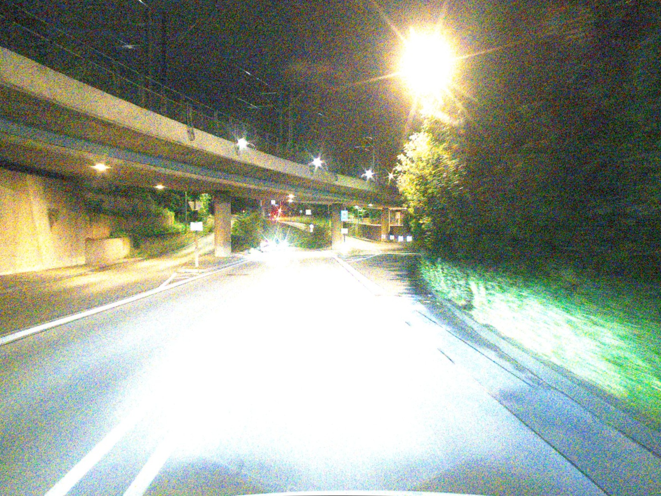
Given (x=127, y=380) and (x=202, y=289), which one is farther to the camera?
(x=202, y=289)

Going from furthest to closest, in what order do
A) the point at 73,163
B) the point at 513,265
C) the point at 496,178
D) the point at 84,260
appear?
the point at 84,260, the point at 73,163, the point at 513,265, the point at 496,178

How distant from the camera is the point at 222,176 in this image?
43.2 meters

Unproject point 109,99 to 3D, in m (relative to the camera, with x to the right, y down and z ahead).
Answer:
(-8.35, -5.36, 25.25)

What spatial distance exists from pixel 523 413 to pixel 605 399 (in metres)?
0.74

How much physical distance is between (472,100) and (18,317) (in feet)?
33.4

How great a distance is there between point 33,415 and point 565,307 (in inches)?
252

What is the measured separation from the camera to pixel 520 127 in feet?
42.2

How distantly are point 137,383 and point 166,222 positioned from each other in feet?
237

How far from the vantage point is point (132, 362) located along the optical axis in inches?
341

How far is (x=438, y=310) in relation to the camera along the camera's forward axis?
51.1ft

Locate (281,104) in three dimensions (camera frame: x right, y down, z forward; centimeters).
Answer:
(-454, -1271, 6201)

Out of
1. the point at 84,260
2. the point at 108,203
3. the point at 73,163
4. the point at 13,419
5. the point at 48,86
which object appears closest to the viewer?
the point at 13,419

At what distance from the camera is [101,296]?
1902 centimetres

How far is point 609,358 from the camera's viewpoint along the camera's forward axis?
677cm

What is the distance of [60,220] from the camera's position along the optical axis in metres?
34.9

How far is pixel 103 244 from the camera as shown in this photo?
150 ft

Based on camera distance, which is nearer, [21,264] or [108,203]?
[21,264]

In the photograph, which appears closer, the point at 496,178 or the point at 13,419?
the point at 13,419

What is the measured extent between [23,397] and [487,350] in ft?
20.3

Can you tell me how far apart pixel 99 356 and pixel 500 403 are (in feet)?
17.6

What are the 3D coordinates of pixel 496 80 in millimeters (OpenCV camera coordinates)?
(3267, -3123, 13046)

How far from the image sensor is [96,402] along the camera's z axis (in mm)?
6457
